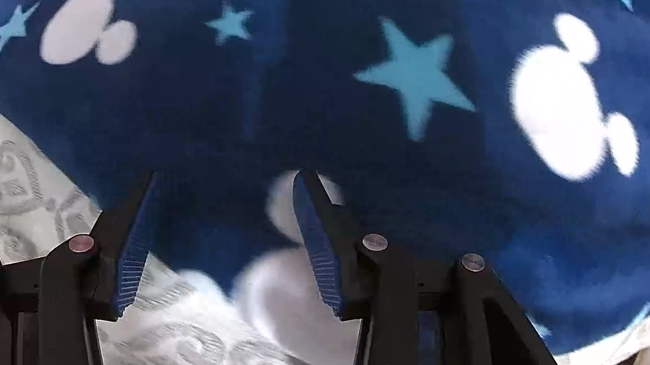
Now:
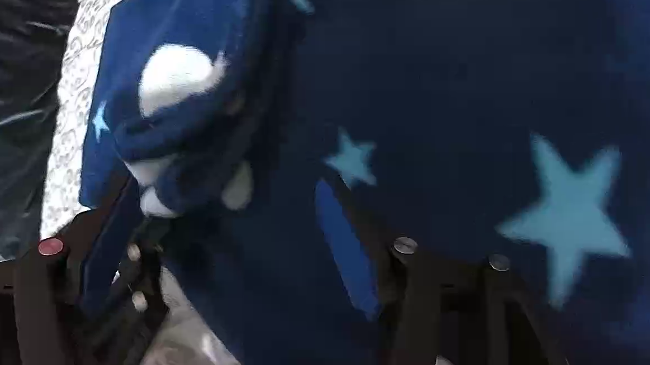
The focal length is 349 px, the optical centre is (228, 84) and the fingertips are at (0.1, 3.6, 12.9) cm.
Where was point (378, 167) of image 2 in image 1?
[253, 28]
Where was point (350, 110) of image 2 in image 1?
out of view
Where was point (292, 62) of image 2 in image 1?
out of view
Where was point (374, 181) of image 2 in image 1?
[248, 36]
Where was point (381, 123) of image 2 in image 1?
out of view
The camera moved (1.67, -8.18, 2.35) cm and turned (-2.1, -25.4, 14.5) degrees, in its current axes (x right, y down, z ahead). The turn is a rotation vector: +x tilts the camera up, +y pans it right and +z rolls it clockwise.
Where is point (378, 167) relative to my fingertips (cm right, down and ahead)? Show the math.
Match in image 1: (253, 28)
Lens distortion: large, but it has little effect on this depth
Corrected for the turn = (253, 28) rotated by (2.1, 25.4, -14.5) degrees = (404, -20)
Disparity in y = -20 − 167 = -187 px
Pixels from centre = -20 − 84 = -104 px
Depth = (focal length × move down − pixels from centre × move ahead) / disparity = (349 × (-8.18) − (-104) × 2.35) / (-187) = (-2854.82 − (-244.4)) / (-187) = -2610.42 / (-187) = 14.0 cm
Right of the camera ≈ 6.6 cm
Down from the camera ≈ 3.7 cm
From the fingertips = (right, down, depth) − fingertips = (6.6, 3.7, 14.0) − (0.1, 3.6, 12.9) = (6.5, 0.1, 1.1) cm
Between the fingers? no
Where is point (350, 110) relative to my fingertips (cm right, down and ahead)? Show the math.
Match in image 1: out of view, so can't triangulate
Depth ≈ 14.7 cm
Right of the camera ≈ 5.4 cm
Down from the camera ≈ 1.2 cm
From the fingertips = (right, down, depth) − fingertips = (5.4, 1.2, 14.7) − (0.1, 3.6, 12.9) = (5.3, -2.4, 1.8) cm
Between the fingers? no
